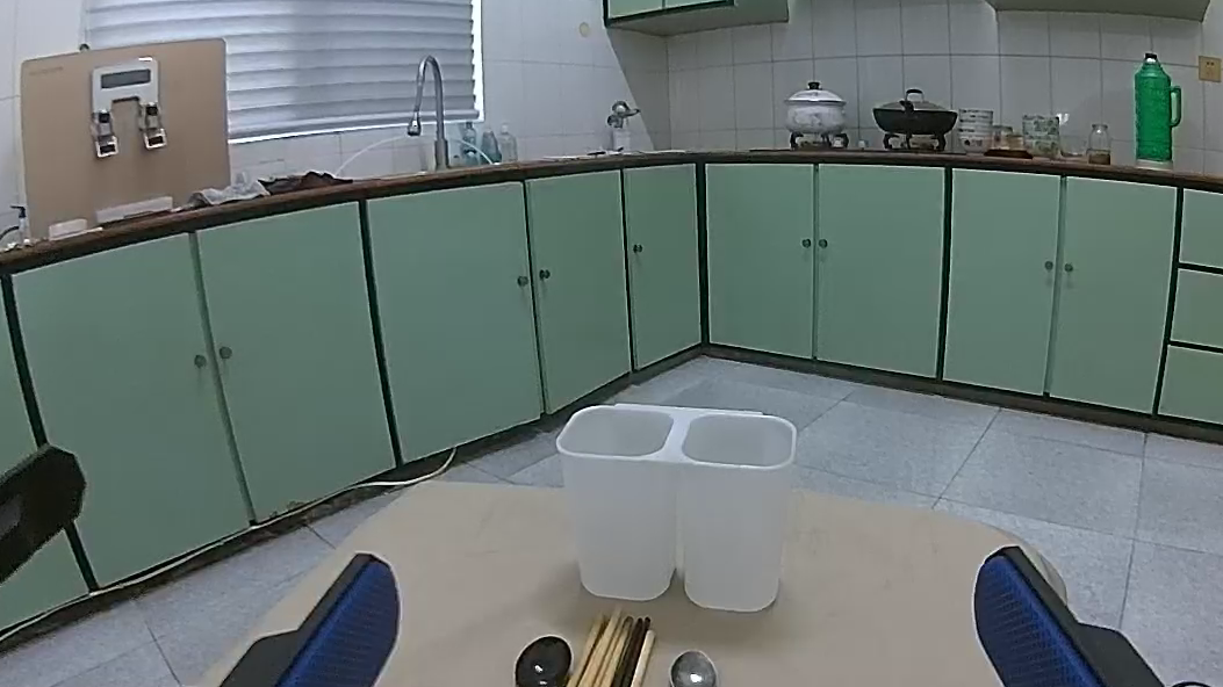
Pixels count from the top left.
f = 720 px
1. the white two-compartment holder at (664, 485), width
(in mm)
Around 143 millimetres.
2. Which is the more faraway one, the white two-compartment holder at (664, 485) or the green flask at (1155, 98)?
The green flask.
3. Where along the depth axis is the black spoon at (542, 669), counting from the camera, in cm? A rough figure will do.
Around 40 centimetres.
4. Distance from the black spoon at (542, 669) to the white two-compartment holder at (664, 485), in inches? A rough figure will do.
Around 5 inches.
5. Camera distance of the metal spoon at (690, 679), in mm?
Around 397 millimetres.
